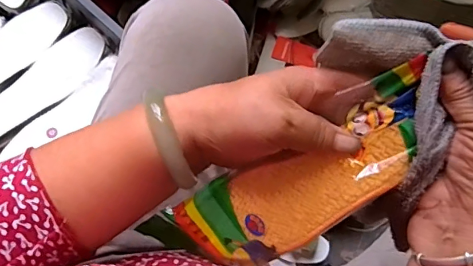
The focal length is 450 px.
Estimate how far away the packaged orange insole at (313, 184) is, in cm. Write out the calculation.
Endpoints: (178, 227), (425, 55)
Actual size ≈ 20.4 cm
Size in pixels = sqrt((425 - 178)^2 + (227 - 55)^2) = 301 px
Distance = focal length * actual size / size in pixels = 450 * 20.4 / 301 = 30.5 cm
